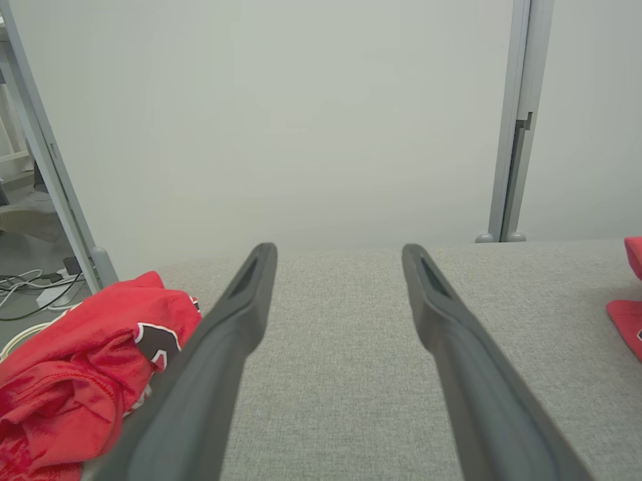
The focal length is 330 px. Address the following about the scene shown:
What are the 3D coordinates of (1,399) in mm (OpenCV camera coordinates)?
(-219, 109, 232)

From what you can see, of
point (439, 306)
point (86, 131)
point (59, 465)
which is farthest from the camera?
point (86, 131)

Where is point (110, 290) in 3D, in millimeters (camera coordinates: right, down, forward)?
(-182, 43, 298)

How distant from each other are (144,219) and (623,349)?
887 millimetres

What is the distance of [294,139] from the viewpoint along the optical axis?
0.677 meters

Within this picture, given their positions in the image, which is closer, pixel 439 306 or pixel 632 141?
pixel 439 306

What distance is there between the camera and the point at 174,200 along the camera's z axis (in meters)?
0.778

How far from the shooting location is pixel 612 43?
51.6cm

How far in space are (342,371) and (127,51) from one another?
72.4cm

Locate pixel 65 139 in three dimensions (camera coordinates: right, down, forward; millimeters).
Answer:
(-564, -223, 746)

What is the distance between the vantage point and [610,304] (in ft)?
0.891

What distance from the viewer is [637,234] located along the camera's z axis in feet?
2.170

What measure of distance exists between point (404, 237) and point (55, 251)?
145.1cm

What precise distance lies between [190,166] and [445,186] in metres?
0.552

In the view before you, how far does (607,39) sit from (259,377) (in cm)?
77.2

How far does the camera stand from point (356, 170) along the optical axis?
0.687m

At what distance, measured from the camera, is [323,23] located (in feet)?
1.890

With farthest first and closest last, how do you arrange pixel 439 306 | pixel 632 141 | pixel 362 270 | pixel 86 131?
pixel 86 131, pixel 632 141, pixel 362 270, pixel 439 306

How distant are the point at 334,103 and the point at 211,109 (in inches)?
9.87

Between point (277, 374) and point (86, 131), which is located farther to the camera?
point (86, 131)

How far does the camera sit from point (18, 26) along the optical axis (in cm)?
64.6

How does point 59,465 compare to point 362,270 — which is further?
point 362,270

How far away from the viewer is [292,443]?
0.217 meters
